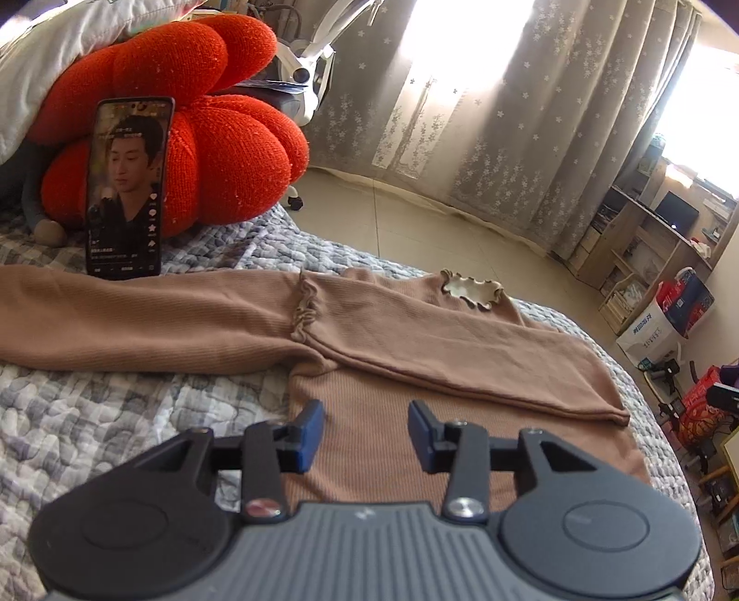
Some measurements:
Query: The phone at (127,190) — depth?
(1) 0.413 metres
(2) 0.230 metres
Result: 2
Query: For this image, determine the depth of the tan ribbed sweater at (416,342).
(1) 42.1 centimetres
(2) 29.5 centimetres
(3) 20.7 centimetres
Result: 2
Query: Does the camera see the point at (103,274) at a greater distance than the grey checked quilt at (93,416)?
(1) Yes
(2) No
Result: 1
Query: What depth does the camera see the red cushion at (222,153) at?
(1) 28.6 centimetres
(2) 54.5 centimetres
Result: 1
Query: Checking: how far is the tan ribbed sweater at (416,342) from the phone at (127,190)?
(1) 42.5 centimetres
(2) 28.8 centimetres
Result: 2
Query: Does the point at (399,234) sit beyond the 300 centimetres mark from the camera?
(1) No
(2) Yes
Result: 1
